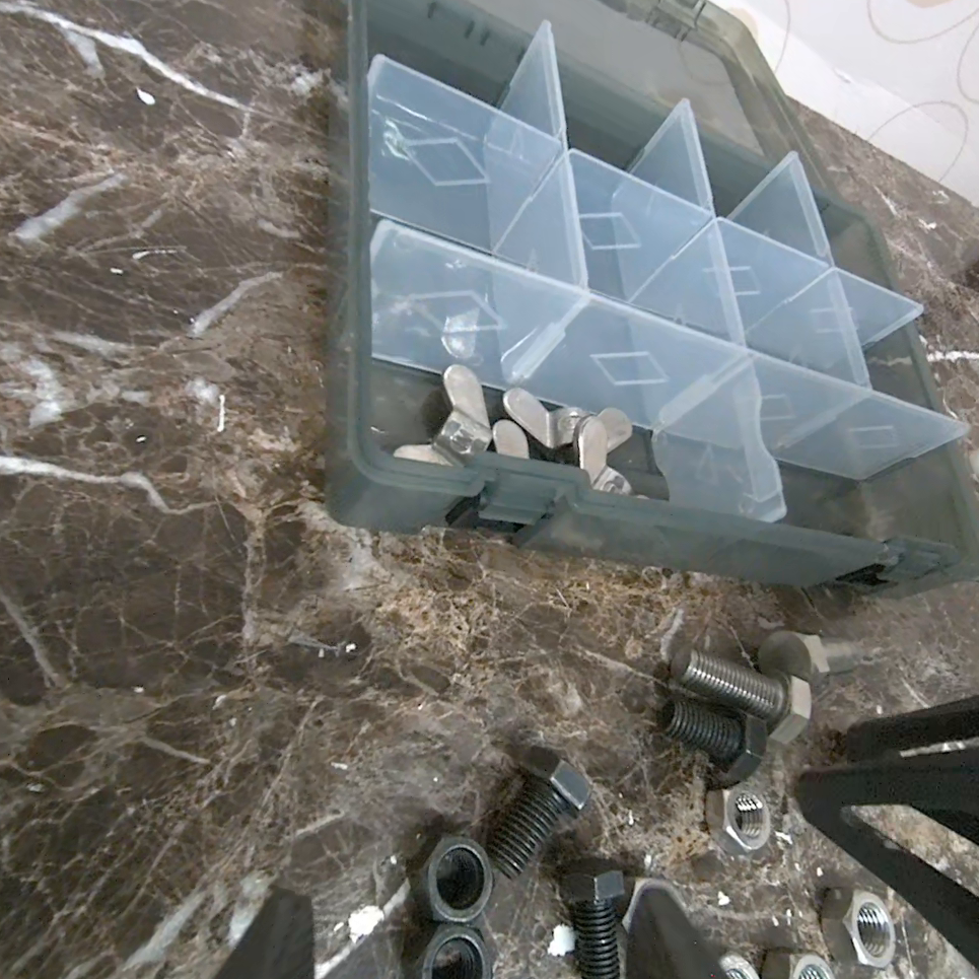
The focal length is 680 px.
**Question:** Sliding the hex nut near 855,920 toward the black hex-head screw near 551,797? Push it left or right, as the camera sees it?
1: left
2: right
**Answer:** 1

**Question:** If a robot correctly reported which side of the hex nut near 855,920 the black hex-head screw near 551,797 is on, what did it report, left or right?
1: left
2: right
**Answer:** 1

